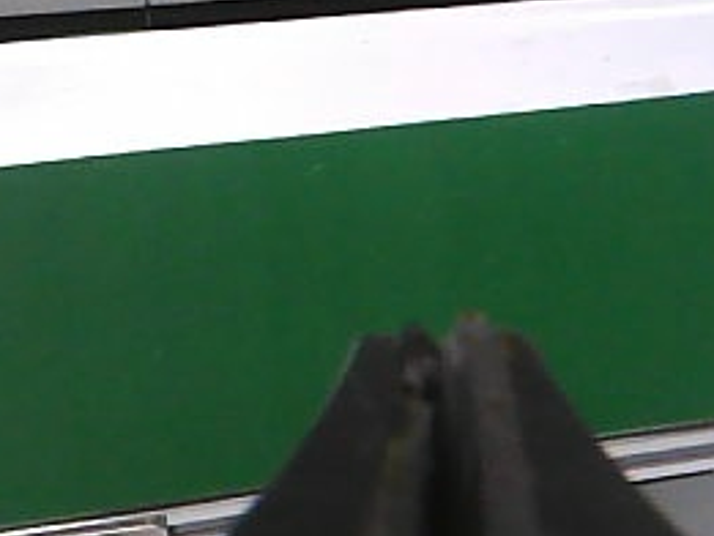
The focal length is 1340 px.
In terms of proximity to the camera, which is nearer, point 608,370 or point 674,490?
point 608,370

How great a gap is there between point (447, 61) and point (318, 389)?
0.889ft

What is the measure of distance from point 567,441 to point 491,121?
40.4cm

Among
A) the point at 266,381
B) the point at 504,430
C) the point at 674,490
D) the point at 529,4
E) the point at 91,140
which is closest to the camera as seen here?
the point at 504,430

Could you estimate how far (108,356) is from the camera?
0.412 m

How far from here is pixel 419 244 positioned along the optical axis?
0.444 metres

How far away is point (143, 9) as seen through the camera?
65.3 cm

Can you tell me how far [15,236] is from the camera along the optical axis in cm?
44.8

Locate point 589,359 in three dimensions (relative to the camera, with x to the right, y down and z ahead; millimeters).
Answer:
(70, 28, 409)

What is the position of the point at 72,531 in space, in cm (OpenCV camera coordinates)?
(-7.5, 6.9, 37.1)

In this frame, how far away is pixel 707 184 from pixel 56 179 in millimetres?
226

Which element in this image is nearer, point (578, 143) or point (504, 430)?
point (504, 430)

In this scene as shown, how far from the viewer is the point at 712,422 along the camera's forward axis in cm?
39.3

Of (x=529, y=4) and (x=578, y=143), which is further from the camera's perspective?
(x=529, y=4)

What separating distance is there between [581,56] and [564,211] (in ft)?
0.659

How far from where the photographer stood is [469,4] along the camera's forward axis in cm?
67.0

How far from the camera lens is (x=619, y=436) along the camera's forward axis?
39.0 cm

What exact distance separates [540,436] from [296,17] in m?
0.590

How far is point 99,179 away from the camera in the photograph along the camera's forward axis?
46.8cm

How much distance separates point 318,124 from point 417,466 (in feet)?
1.671

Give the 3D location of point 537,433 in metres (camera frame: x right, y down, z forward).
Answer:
(0.012, 0.011, 0.093)

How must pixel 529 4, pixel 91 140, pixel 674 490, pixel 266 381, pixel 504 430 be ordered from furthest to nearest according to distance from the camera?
pixel 529 4 > pixel 91 140 > pixel 674 490 > pixel 266 381 > pixel 504 430

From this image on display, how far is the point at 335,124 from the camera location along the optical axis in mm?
596
